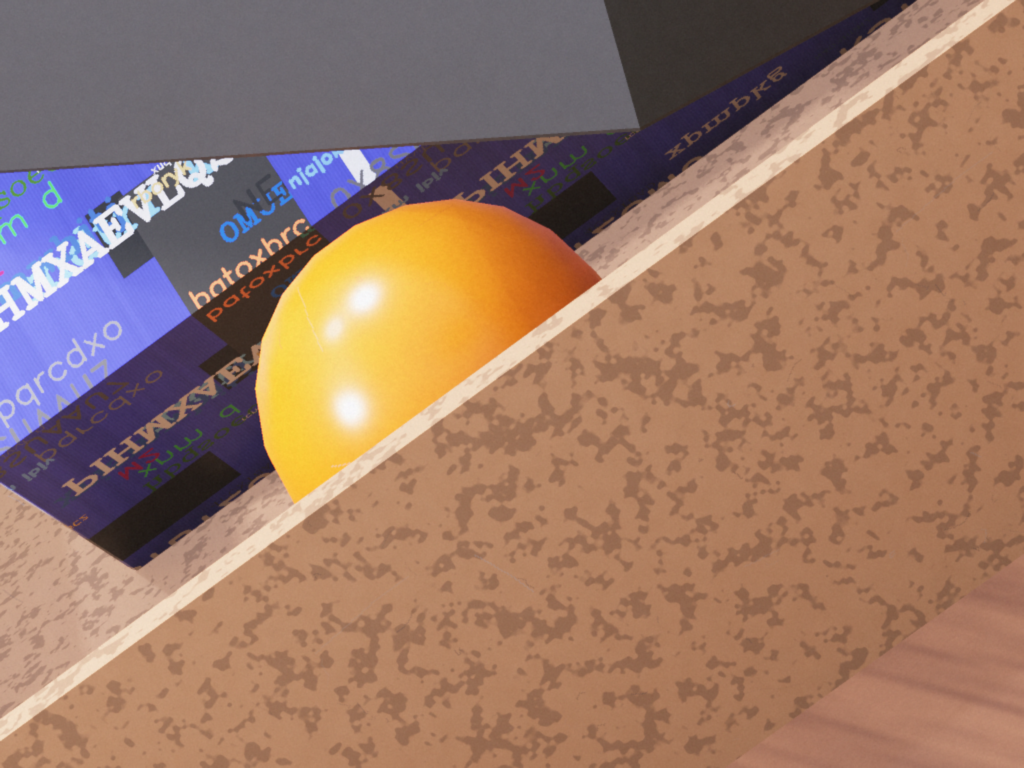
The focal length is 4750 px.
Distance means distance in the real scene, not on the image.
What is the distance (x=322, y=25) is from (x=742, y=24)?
71mm

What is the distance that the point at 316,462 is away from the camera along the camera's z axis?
78.5 centimetres

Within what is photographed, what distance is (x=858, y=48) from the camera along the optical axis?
3.007ft

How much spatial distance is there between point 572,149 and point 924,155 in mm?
193

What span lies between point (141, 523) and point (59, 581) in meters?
0.043

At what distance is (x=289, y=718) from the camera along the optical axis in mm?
722

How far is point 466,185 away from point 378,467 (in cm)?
17.8

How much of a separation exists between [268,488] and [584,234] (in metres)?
0.079

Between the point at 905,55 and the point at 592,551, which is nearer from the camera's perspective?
the point at 592,551

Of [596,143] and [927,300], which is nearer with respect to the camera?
[927,300]

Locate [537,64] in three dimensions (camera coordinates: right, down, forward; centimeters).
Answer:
(0.4, -5.1, 75.3)

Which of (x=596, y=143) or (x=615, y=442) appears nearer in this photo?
(x=615, y=442)

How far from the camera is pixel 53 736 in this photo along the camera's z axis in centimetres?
71.7

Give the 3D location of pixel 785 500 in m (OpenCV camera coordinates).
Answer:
(0.041, 0.018, 0.721)

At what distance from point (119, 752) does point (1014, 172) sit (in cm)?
16.1

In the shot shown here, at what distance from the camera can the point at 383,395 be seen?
776mm

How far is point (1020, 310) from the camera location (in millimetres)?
716

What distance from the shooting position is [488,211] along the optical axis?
799 mm

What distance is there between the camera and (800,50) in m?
0.908

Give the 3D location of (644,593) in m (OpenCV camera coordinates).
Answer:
(0.020, 0.032, 0.723)

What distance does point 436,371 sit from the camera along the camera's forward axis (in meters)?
0.774
